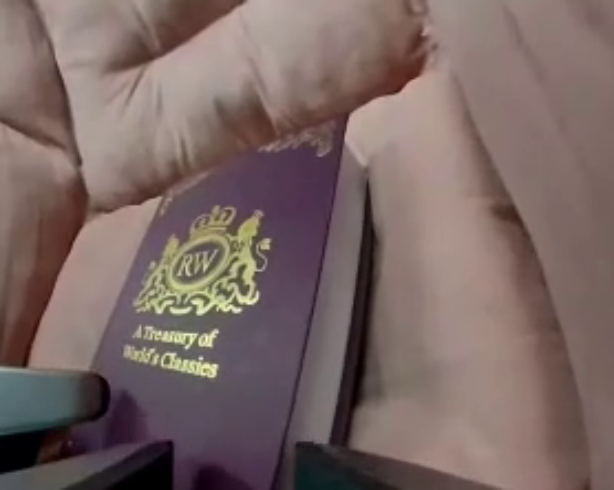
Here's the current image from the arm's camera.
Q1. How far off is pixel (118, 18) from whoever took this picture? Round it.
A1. 0.25 m

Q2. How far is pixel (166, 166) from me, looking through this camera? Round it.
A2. 0.26 m

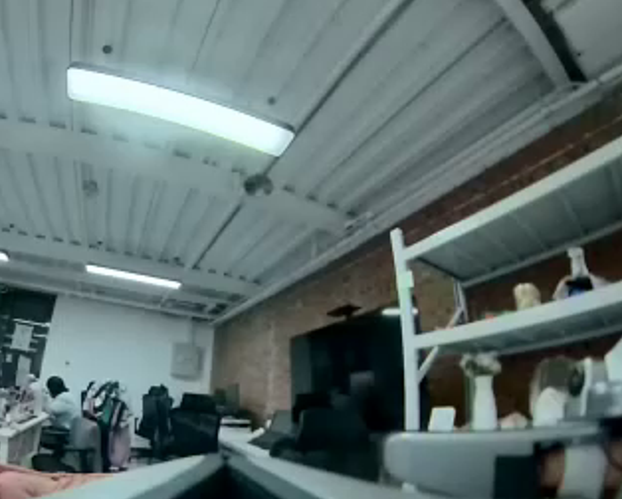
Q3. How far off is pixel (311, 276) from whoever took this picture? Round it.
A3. 3.39 m

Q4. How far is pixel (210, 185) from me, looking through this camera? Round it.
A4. 2.26 m

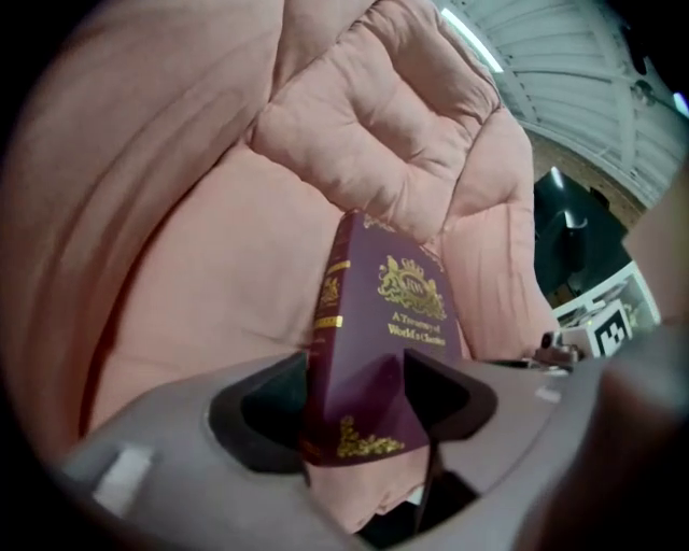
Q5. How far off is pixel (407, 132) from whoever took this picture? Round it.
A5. 0.20 m

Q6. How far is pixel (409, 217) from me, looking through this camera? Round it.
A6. 0.25 m

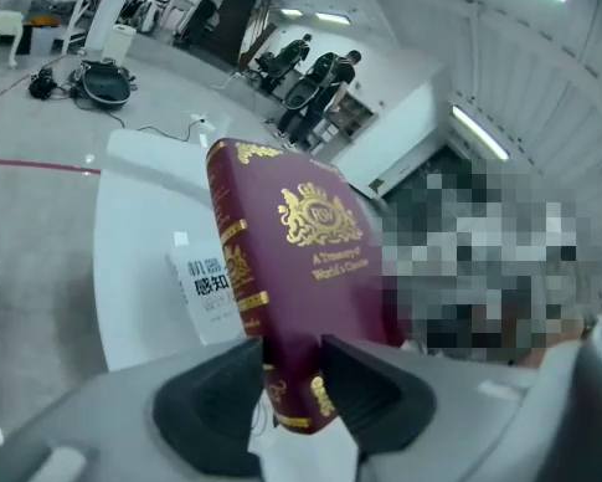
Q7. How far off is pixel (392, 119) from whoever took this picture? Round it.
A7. 2.74 m

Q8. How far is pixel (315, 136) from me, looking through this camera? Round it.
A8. 3.04 m

